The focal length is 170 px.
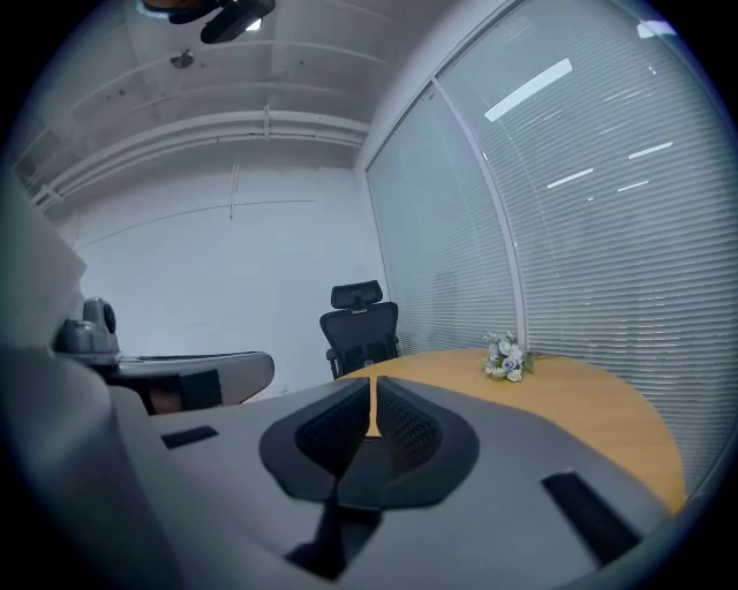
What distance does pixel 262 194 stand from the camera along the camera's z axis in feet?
4.569

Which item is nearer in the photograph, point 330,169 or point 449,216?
point 449,216

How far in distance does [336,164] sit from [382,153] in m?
0.743

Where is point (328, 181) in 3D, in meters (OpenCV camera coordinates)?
(-0.499, -1.233, 1.703)

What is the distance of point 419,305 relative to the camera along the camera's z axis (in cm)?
124.0

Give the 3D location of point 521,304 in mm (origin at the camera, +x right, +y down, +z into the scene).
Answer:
(619, 49, 600)

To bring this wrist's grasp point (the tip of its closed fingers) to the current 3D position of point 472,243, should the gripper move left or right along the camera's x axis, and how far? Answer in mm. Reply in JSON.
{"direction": "right", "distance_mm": 506}

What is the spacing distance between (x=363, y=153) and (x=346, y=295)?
160.3cm

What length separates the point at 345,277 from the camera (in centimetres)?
165.5

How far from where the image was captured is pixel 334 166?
1.760 metres

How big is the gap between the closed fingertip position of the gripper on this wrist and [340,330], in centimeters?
100.9

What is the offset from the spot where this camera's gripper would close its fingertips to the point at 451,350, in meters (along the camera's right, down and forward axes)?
(0.371, 0.217, 0.647)

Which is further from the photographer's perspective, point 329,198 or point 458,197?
point 329,198

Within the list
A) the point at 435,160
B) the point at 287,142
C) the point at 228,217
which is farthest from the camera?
the point at 287,142

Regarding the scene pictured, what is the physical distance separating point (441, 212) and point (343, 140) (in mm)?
1424

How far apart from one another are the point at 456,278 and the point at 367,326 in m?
0.614

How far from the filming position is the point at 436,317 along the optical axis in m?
1.098

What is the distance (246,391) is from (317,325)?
4.958ft

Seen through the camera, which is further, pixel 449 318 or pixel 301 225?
pixel 301 225

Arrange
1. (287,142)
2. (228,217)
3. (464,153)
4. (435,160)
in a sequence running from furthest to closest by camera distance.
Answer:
(287,142), (228,217), (435,160), (464,153)

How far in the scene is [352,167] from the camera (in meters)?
1.844

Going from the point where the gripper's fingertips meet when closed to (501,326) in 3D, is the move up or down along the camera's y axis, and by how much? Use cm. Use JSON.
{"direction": "down", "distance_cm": 10.6}

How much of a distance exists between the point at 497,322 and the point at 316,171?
214.8 centimetres

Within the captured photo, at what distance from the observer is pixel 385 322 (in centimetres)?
112.6

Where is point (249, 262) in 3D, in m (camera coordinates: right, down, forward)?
(-1.068, -0.268, 1.313)

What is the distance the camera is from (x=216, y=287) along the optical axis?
1179 mm

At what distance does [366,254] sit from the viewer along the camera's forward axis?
175.6cm
